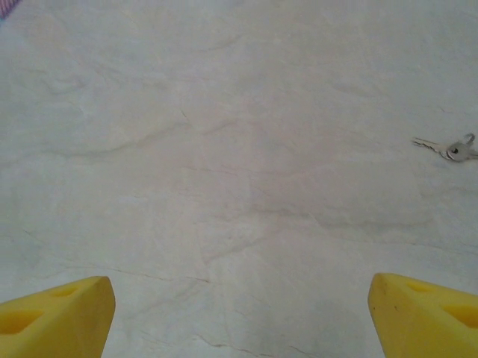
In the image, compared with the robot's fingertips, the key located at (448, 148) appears higher.
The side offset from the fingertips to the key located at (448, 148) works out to 0.19 m right.
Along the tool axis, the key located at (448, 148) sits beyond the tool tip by 0.18 m.
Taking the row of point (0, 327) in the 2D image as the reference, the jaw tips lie above it.
